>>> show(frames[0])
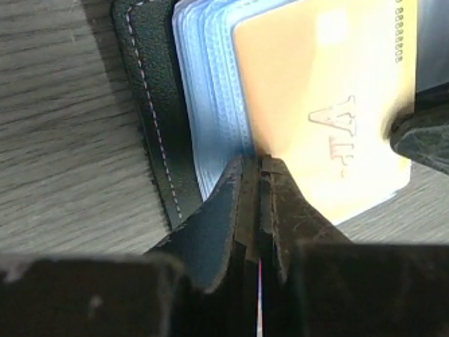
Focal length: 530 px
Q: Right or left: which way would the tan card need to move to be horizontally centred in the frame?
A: left
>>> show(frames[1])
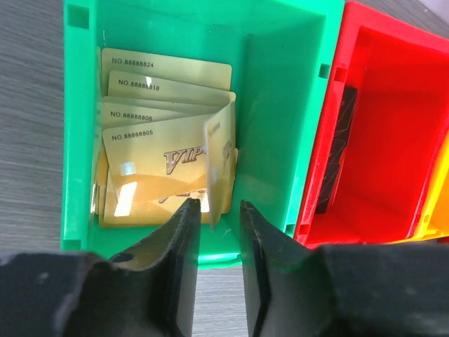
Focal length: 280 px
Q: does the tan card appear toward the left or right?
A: left
